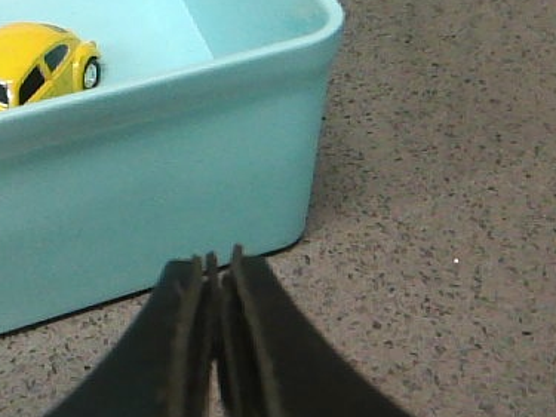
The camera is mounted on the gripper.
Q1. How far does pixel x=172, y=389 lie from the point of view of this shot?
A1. About 8.0 cm.

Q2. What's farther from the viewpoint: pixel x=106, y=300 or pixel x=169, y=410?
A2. Pixel x=106, y=300.

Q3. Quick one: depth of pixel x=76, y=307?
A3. About 26.1 cm.

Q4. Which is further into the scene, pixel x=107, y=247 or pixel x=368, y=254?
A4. Pixel x=368, y=254.

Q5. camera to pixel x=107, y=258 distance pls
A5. About 24.6 cm.

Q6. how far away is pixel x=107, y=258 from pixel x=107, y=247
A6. About 0.7 cm.

